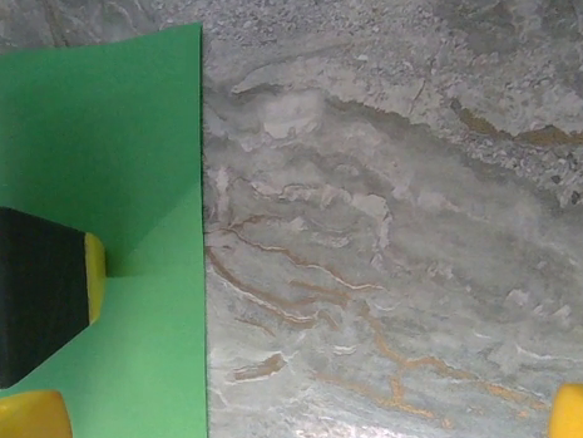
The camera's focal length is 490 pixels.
Weighing the point at (x=370, y=30) against the point at (x=59, y=134) for camera distance, the nearer is the point at (x=370, y=30).
The camera is separated from the paper at (x=141, y=127) by 0.208 m.
Along the camera's viewing axis, the point at (x=57, y=428) is 0.091 m out.
From the viewpoint of this photo, the point at (x=138, y=404) is 0.215 m away.
In this image, the depth of the point at (x=482, y=229) is roughly 0.139 m.
The Euclidean distance from the paper at (x=141, y=127) to the point at (x=138, y=404) measures 0.120 m.
The z-distance from the camera to the point at (x=571, y=182) is 0.127 m.
Seen from the camera, the point at (x=547, y=29) lies at a depth of 0.129 m.
